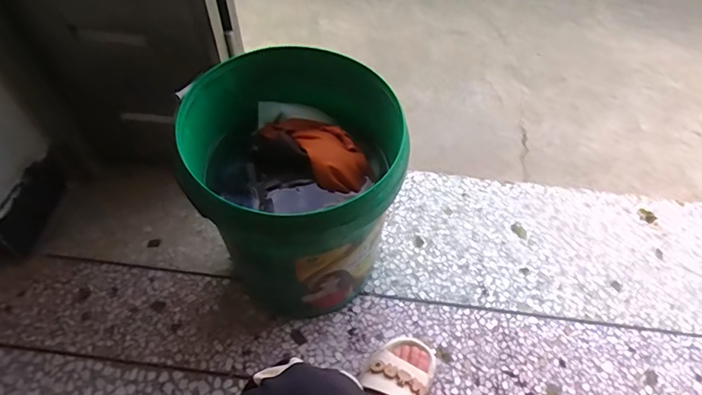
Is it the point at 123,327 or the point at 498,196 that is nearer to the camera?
the point at 123,327

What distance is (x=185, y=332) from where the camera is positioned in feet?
2.746

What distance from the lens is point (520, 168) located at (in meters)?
1.070

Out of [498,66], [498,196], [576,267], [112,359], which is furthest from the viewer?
[498,66]

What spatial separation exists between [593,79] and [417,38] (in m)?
0.556

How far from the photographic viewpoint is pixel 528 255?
0.925 meters

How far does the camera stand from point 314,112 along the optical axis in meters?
0.840

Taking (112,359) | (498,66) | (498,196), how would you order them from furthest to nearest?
(498,66), (498,196), (112,359)

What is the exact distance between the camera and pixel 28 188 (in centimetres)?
100.7

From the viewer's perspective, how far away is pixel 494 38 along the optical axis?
4.725 feet

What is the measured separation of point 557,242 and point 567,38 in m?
0.820

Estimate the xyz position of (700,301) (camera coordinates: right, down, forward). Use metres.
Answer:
(0.694, 0.207, 0.895)

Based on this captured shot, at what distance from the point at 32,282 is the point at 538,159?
1135 mm

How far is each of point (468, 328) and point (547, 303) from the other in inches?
6.57

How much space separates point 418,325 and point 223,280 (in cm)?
39.2

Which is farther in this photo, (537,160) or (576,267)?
(537,160)

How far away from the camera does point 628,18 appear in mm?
1559

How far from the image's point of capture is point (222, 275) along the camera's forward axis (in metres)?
0.905

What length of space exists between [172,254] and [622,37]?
1.483 m

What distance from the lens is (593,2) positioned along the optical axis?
1626mm

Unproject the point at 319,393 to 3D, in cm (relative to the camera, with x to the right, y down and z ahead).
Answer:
(-2.5, 15.4, 35.4)

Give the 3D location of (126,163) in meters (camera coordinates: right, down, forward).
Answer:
(-0.536, -0.081, 1.077)

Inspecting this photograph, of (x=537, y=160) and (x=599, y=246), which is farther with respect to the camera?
(x=537, y=160)
